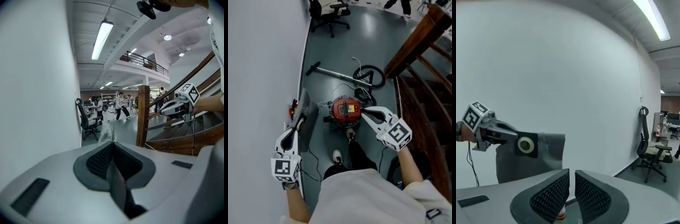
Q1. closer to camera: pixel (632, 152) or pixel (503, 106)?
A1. pixel (503, 106)

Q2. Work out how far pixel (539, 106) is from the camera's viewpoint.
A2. around 24.2 in

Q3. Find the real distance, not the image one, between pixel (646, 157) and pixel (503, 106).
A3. around 69.4 in

